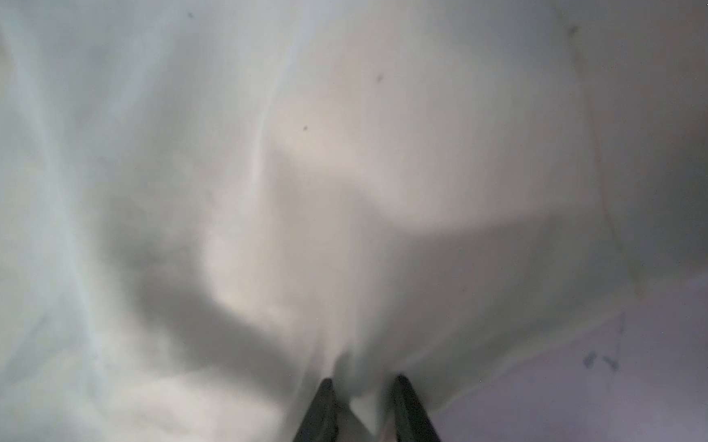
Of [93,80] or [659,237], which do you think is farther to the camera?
[93,80]

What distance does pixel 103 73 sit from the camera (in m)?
0.10

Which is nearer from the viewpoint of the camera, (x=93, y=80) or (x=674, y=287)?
(x=674, y=287)

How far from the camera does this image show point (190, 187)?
91 millimetres

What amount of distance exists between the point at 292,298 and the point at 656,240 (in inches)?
4.45

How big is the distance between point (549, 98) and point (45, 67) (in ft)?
0.56

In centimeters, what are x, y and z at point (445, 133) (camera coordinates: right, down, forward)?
(2.8, -2.5, 8.3)

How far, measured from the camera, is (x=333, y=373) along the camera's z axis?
0.09 m

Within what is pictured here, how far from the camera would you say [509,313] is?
0.272ft

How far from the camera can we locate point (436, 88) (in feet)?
0.28

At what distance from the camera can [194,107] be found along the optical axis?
0.09 m

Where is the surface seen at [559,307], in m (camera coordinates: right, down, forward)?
(0.063, 0.025, 0.081)

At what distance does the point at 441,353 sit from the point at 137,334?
10.0cm

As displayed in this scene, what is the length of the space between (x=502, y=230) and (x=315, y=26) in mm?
83

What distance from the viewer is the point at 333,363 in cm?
8.9

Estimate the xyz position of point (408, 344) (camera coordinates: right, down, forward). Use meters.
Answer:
(0.017, 0.037, 0.085)

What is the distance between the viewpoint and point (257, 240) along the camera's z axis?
0.294 feet

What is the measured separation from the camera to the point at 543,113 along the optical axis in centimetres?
8.3

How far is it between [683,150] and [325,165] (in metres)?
0.11

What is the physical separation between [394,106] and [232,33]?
0.198ft
